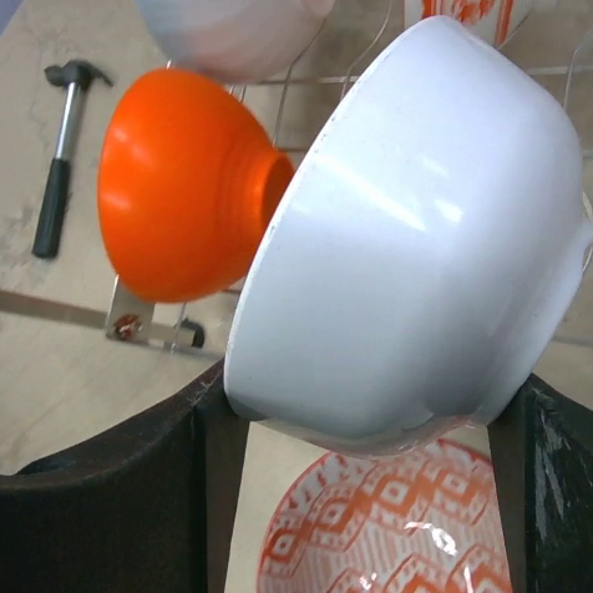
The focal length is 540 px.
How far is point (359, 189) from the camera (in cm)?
9.2
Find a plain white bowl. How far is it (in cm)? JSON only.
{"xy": [414, 275], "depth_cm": 9.3}
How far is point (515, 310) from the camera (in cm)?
10.2
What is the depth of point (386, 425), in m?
0.11
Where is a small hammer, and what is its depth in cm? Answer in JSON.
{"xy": [72, 75], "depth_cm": 43.6}
